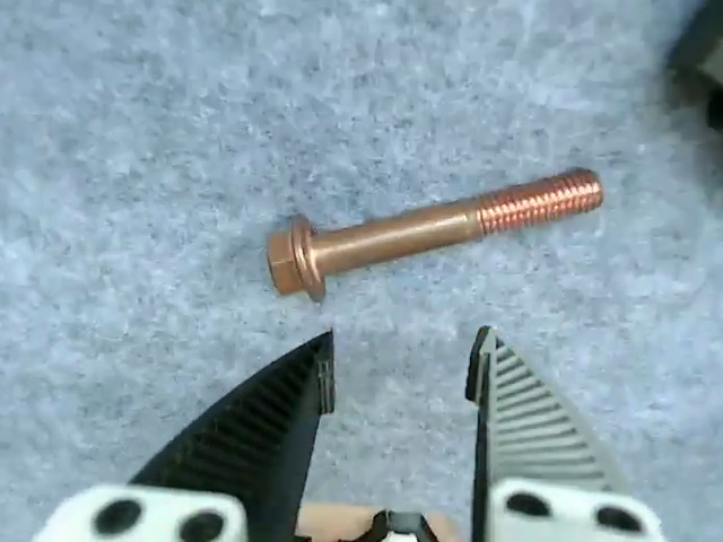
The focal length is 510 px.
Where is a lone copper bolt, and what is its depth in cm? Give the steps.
Pixel: (435, 229)
Edge pixels: (268, 265), (590, 210)
Span in the image = √((590 - 268)² + (265 - 210)²) = 327 px
Physical span ≈ 7.2 cm
Depth = focal length · physical span / span in the image = 510 · 7.2 / 327 = 11.2 cm
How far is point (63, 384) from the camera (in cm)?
15.0
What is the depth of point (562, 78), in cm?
10.1
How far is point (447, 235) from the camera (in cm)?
11.5
